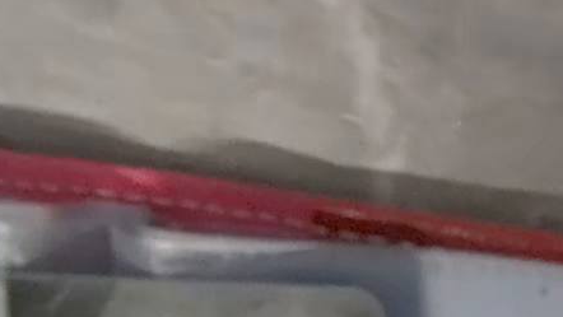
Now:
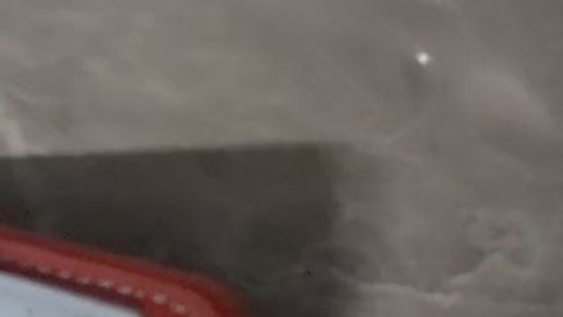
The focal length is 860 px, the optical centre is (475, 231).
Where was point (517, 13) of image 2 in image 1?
out of view
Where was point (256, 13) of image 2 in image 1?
out of view
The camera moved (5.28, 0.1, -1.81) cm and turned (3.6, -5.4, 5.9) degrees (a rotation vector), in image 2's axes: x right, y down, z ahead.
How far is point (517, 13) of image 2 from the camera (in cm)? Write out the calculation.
In image 1: out of view, so can't triangulate
Depth ≈ 9.1 cm
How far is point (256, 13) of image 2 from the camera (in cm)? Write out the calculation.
In image 1: out of view, so can't triangulate
Depth ≈ 9.7 cm
